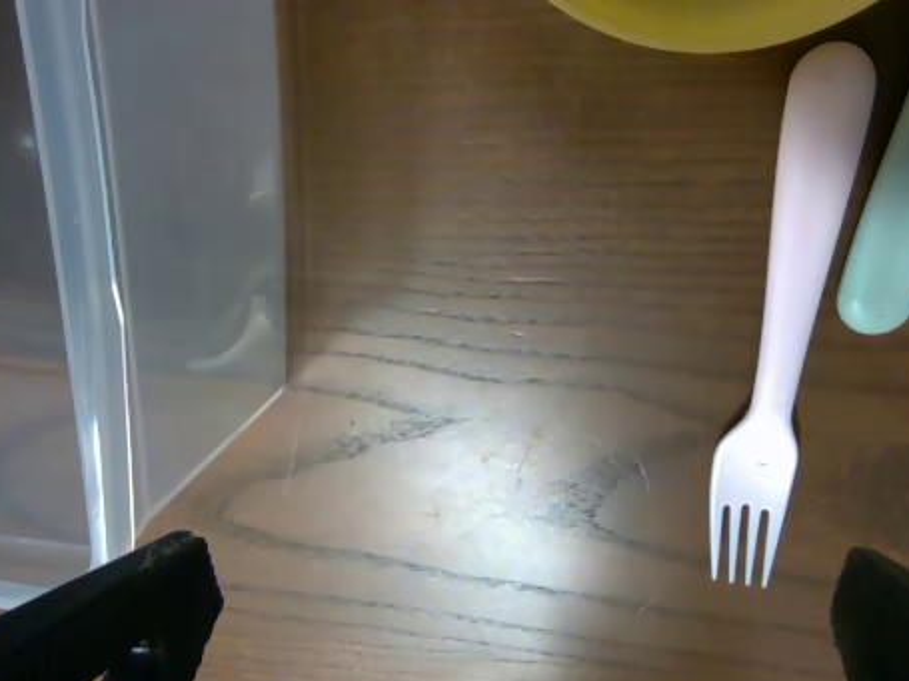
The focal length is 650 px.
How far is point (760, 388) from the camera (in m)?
0.195
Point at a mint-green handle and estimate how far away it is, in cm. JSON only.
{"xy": [892, 248], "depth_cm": 17.5}
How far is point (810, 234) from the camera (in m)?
0.177
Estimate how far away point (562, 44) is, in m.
0.179
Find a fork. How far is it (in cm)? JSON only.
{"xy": [834, 76], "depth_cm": 16.5}
